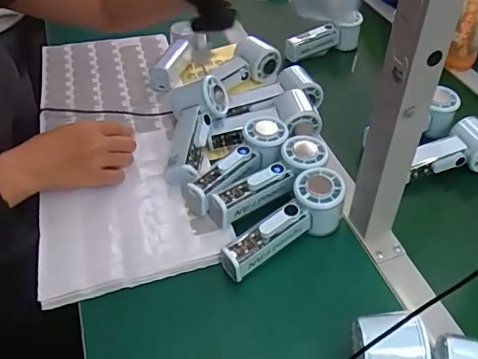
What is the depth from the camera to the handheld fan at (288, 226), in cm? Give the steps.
Opposite edges: (234, 282), (341, 178)
Actual span across the view ≈ 16.2 cm
Apparent span = √((341 − 234)² + (282 − 178)²) = 149 px
Focal length ≈ 480 px
Distance = focal length × actual span / apparent span = 480 × 16.2 / 149 = 52.2 cm
